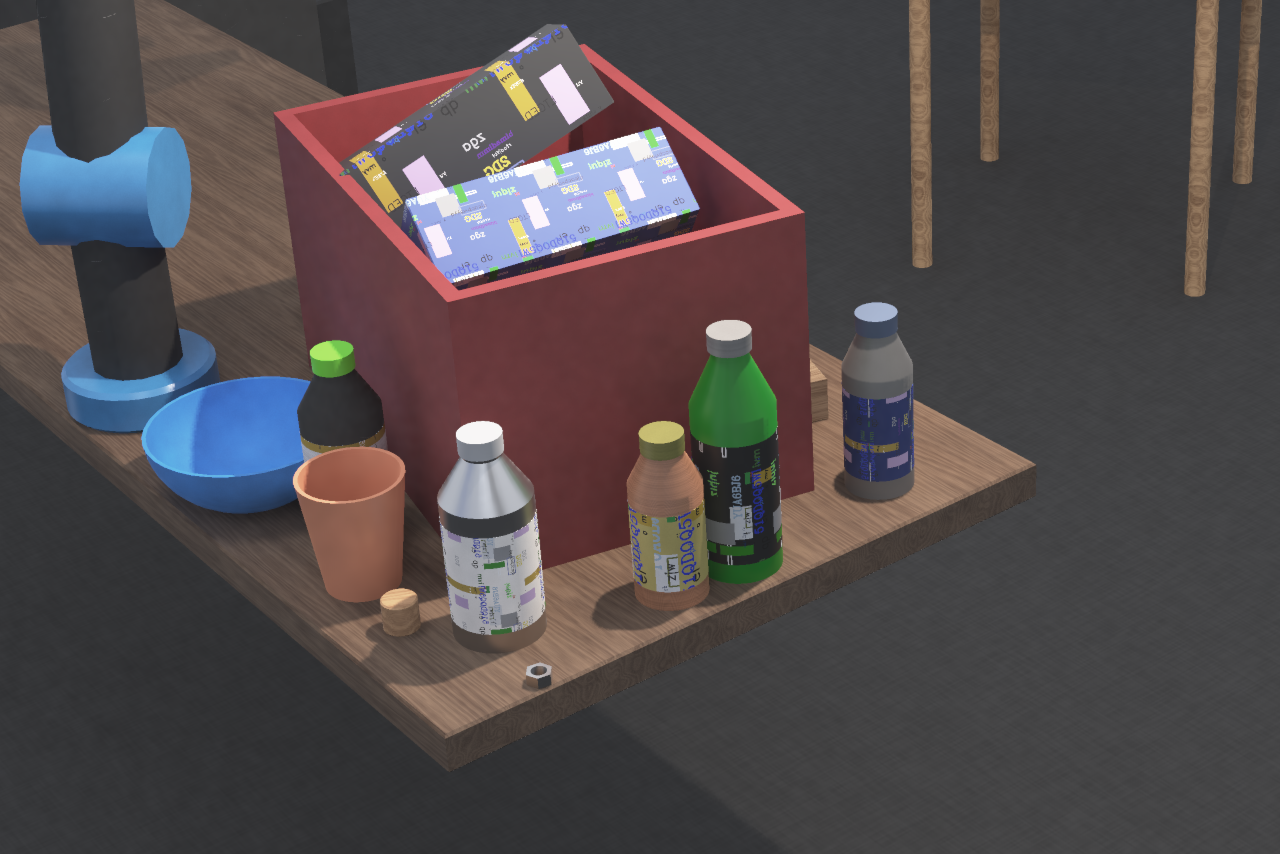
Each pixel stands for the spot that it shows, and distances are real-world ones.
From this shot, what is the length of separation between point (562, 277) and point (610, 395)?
0.10 meters

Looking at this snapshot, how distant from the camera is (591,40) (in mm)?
4472

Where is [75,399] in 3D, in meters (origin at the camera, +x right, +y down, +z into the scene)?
(-0.439, -0.021, 2.004)

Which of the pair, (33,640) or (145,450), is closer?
(145,450)

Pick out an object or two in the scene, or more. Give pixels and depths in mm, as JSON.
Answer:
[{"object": "cylinder", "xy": [400, 612], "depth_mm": 1718}, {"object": "box", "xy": [483, 122], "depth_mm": 1876}]

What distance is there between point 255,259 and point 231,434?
1.157ft

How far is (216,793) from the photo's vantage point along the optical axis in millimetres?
2645

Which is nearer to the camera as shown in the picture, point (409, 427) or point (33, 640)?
point (409, 427)

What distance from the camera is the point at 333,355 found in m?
1.77

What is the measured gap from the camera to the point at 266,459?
76.47 inches

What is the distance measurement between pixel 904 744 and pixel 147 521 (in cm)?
102.0

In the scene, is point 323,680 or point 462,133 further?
point 323,680

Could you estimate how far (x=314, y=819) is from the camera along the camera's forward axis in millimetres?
2596

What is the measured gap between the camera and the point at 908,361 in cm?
181.0

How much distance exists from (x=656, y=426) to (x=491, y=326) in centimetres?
12.7

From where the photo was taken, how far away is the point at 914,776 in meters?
2.60

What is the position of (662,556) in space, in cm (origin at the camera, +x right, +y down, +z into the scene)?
(1.5, 8.6, 171.5)

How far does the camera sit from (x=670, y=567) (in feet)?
5.64
